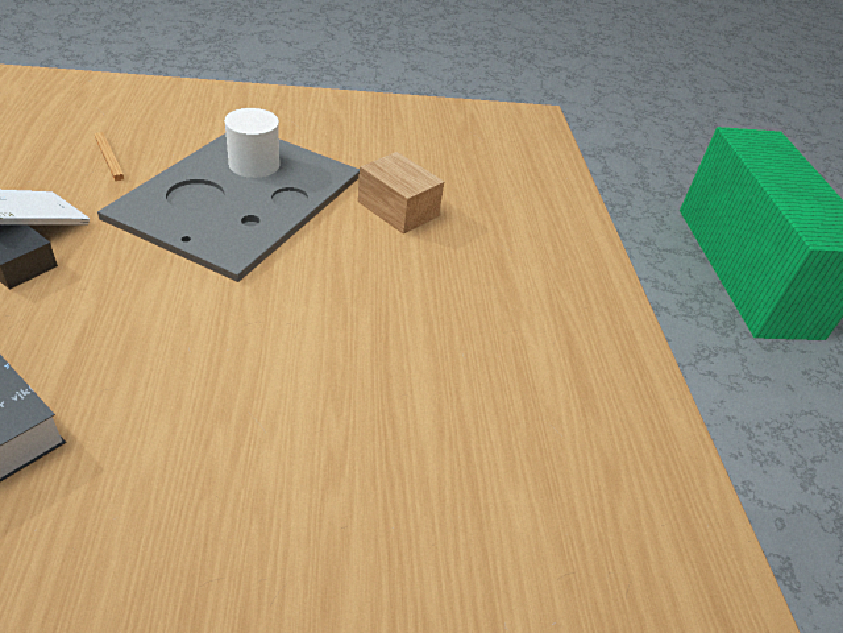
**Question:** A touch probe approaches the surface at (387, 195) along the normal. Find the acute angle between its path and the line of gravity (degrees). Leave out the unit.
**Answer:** 89

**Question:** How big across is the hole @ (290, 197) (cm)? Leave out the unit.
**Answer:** 4

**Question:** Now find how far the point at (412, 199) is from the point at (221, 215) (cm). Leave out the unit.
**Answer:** 18

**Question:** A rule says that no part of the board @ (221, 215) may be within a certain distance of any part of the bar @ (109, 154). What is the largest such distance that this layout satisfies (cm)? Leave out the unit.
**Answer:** 3

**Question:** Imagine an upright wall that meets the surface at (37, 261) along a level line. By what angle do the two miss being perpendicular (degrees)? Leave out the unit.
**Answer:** 90

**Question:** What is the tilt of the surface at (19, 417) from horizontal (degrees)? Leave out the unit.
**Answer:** 0

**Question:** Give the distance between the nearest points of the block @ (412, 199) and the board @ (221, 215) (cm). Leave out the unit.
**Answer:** 2

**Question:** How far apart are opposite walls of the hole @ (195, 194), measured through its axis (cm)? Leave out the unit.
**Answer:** 5

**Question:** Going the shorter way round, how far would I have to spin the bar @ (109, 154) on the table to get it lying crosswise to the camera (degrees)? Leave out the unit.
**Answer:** 60

